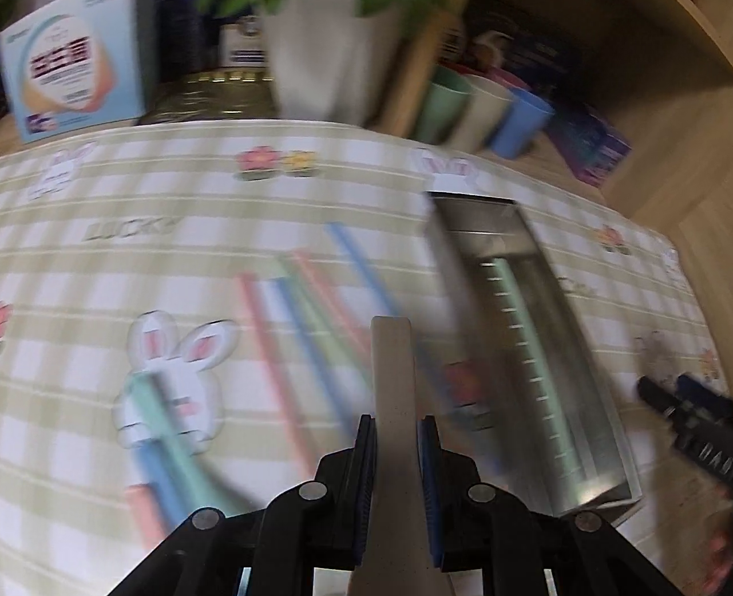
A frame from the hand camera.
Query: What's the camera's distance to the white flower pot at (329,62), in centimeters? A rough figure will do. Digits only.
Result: 30
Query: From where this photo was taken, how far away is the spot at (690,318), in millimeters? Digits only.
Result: 370
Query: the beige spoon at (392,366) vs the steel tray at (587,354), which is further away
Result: steel tray
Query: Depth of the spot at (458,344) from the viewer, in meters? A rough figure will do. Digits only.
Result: 0.25
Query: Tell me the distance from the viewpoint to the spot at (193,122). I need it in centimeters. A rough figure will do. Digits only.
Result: 34
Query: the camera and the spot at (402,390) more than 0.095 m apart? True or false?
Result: True
